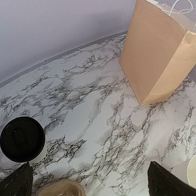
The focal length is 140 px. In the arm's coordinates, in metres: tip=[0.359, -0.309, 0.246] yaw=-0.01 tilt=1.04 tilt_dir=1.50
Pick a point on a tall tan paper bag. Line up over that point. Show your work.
Tall tan paper bag: at (162, 53)
Spot straight below the gripper: (81, 180)
Offset right in the image ≈ 0.182 m
Offset up in the image ≈ 0.243 m
Image right, in the arm's axes = (cos(yaw), sin(yaw)) = (cos(-0.01), sin(-0.01)) = (1.000, -0.010)
Image up, in the arm's axes = (-sin(yaw), cos(yaw)) = (0.010, 1.000)
Move = offset right × image right + offset up × image up = 0.182 × (1.000, -0.010) + 0.243 × (0.010, 1.000) = (0.184, 0.241) m
Target = tip + move = (0.359, -0.309) + (0.184, 0.241) = (0.543, -0.068) m
Distance to move = √(0.184² + 0.241²) = 0.303 m
Lined up already (within 0.02 m)? 0.303 ≥ 0.02, so no
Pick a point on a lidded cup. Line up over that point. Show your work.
Lidded cup: at (22, 139)
Spot straight below the gripper: (81, 180)
Offset right in the image ≈ -0.107 m
Offset up in the image ≈ 0.060 m
Image right, in the arm's axes = (cos(yaw), sin(yaw)) = (cos(-0.01), sin(-0.01)) = (1.000, -0.010)
Image up, in the arm's axes = (-sin(yaw), cos(yaw)) = (0.010, 1.000)
Move = offset right × image right + offset up × image up = -0.107 × (1.000, -0.010) + 0.060 × (0.010, 1.000) = (-0.106, 0.061) m
Target = tip + move = (0.359, -0.309) + (-0.106, 0.061) = (0.253, -0.248) m
Distance to move = √((-0.106)² + 0.061²) = 0.122 m
Lined up already (within 0.02 m)? 0.122 ≥ 0.02, so no
